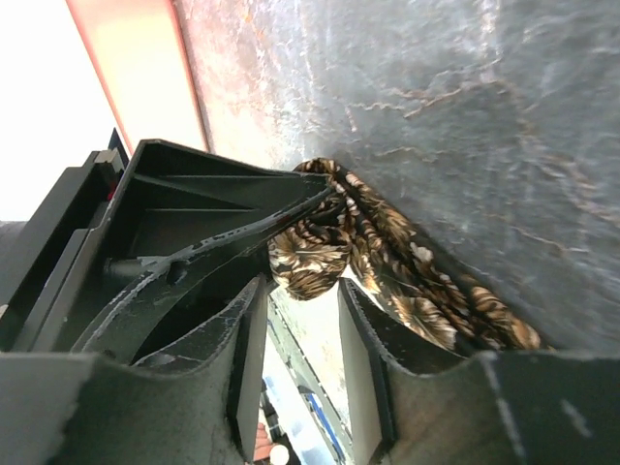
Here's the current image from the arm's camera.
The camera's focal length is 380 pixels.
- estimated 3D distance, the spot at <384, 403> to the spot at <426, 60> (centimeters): 8
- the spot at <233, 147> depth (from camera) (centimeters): 33
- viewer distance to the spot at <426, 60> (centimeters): 10
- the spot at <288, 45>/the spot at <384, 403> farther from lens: spot at <288, 45>
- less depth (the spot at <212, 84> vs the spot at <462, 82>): spot at <462, 82>
